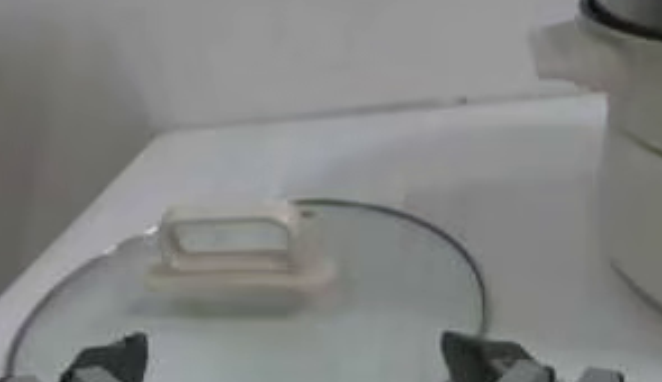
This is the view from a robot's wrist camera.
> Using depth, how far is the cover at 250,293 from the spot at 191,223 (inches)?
The distance from the cover at 250,293 to the spot at 191,223 is 2.6 inches.
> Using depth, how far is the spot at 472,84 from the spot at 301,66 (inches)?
The distance from the spot at 472,84 to the spot at 301,66 is 6.7 inches.
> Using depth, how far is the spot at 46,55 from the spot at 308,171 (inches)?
The distance from the spot at 46,55 to the spot at 308,171 is 13.4 inches.
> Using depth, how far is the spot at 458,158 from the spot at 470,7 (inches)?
The distance from the spot at 458,158 to the spot at 470,7 is 6.6 inches.
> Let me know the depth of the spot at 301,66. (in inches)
The estimated depth of the spot at 301,66 from the camera is 29.4 inches.
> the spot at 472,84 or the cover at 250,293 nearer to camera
Between the spot at 472,84 and the cover at 250,293, the one that comes first in depth is the cover at 250,293.
